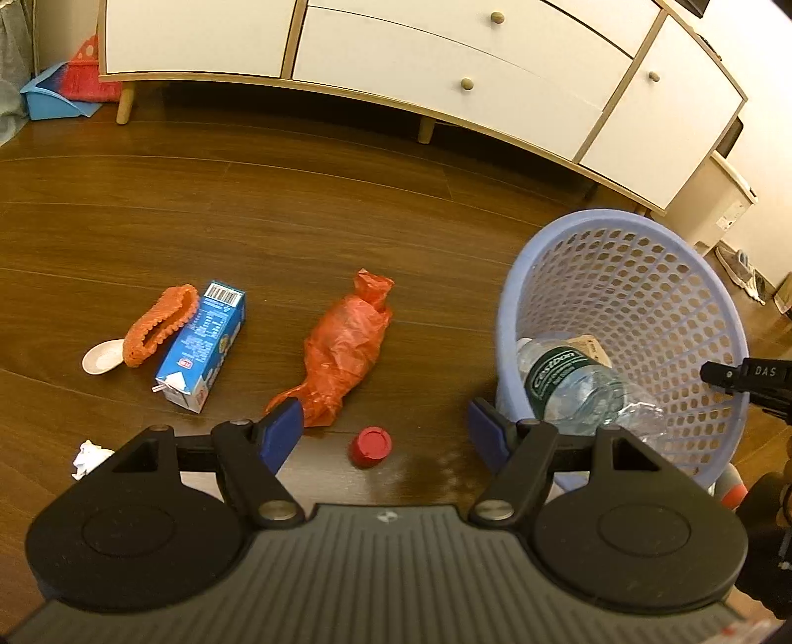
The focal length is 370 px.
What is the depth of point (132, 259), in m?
0.383
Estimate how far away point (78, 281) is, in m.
0.338
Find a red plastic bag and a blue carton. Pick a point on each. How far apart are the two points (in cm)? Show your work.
Red plastic bag: pixel (342, 347), depth ≈ 33.3 cm
Blue carton: pixel (188, 372), depth ≈ 28.1 cm
Gap across the image ≈ 13.1 cm
Depth gap = 33.3 - 28.1 = 5.2 cm
Distance = sqrt(gap across the image^2 + depth gap^2) = sqrt(13.1^2 + 5.2^2) = 14.1 cm
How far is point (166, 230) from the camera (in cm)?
42.4
